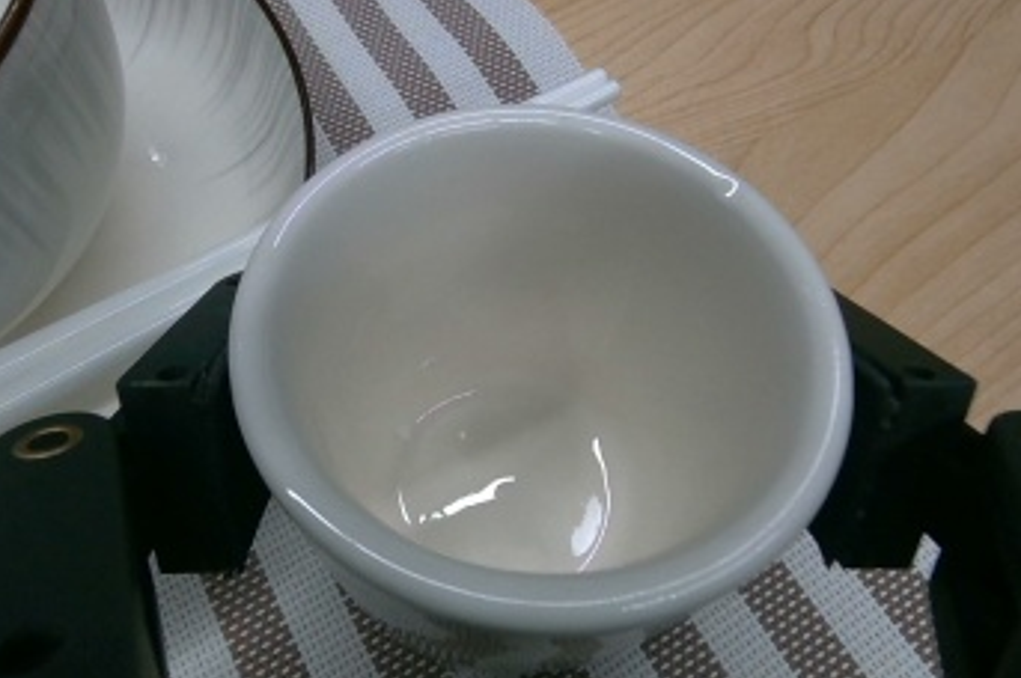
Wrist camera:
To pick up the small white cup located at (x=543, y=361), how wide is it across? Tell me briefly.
7.2 centimetres

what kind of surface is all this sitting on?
it's a light wood-grain table with a striped woven placemat on it.

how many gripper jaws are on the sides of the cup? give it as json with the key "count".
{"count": 2}

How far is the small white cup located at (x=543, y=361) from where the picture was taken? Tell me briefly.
The camera is 12.0 centimetres from the small white cup located at (x=543, y=361).

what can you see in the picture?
there's a white cup between two dark gripper jaws, some pale dishes with a dark rim, a white stick-like item, a striped placemat and a wooden table.

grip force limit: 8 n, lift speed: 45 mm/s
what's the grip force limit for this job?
the grip force limit is 8 n.

